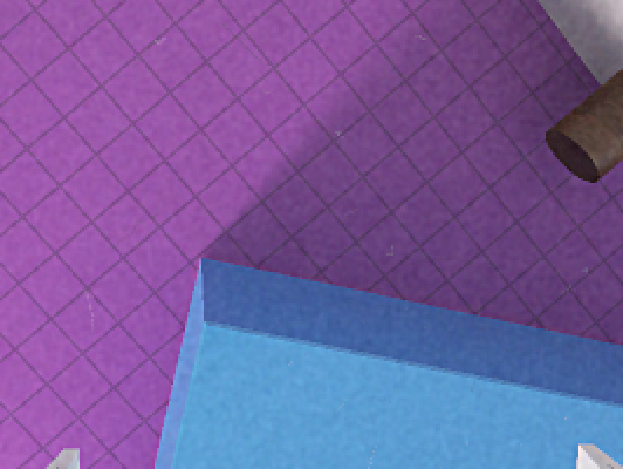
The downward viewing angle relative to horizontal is 77 deg.
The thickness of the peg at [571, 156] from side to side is 0.024m.
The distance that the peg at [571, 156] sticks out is 0.034m.
